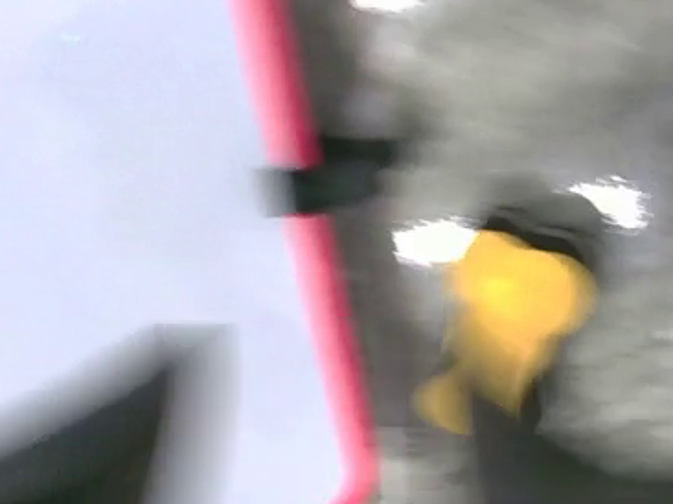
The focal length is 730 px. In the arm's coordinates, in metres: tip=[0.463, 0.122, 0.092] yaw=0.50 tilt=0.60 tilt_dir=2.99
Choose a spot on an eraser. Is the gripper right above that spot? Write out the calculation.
Eraser: pixel (510, 322)
Spot straight below the gripper: (453, 200)
Error right in the image ≈ 0.025 m
Error up in the image ≈ -0.021 m
Image right, in the arm's axes = (cos(yaw), sin(yaw)) = (cos(0.50), sin(0.50)) = (0.878, 0.479)
Image up, in the arm's axes = (-sin(yaw), cos(yaw)) = (-0.479, 0.878)
Move = error right × image right + error up × image up = 0.025 × (0.878, 0.479) + (-0.021) × (-0.479, 0.878) = (0.032, -0.006) m
Goal = tip + move = (0.463, 0.122) + (0.032, -0.006) = (0.495, 0.116) m
Distance to move = √(0.032² + (-0.006)²) = 0.033 m
Lined up (within 0.02 m)? 0.033 ≥ 0.02, so no
